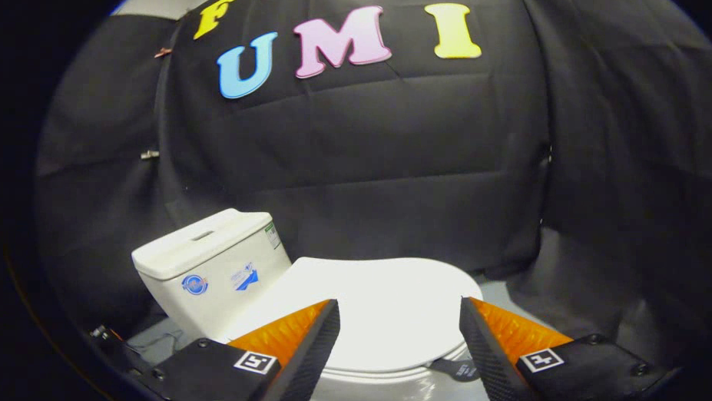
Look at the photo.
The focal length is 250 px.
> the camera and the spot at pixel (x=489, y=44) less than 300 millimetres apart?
No
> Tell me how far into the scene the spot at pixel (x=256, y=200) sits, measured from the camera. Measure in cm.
105.2 centimetres
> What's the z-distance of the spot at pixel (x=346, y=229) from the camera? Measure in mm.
986 millimetres
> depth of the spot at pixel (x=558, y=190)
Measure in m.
0.663 metres
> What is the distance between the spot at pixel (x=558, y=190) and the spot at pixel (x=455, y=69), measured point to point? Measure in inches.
24.7 inches
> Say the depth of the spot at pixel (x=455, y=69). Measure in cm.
68.6 centimetres
